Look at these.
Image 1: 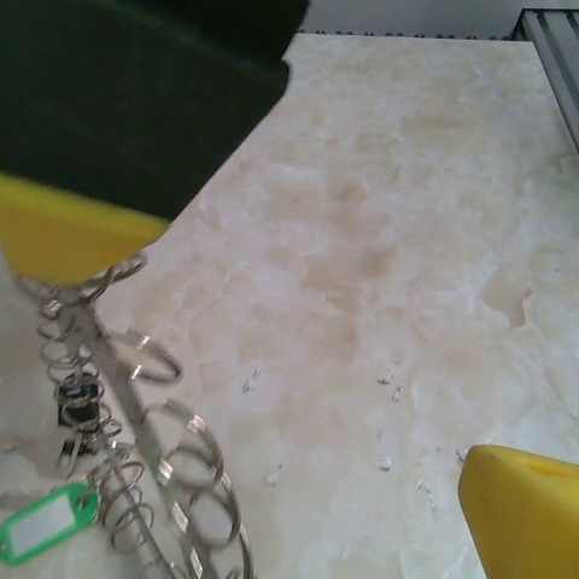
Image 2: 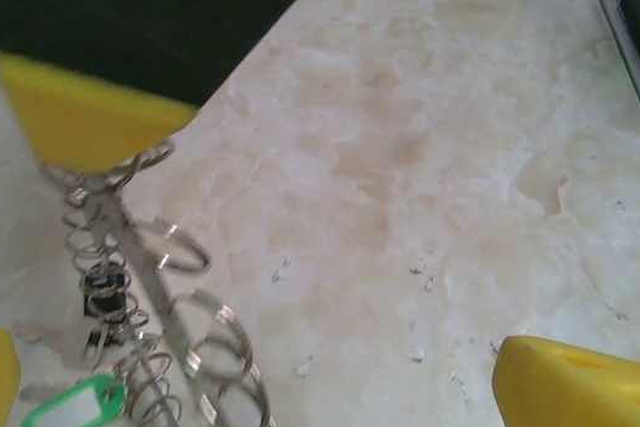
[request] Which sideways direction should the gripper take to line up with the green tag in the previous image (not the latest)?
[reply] left
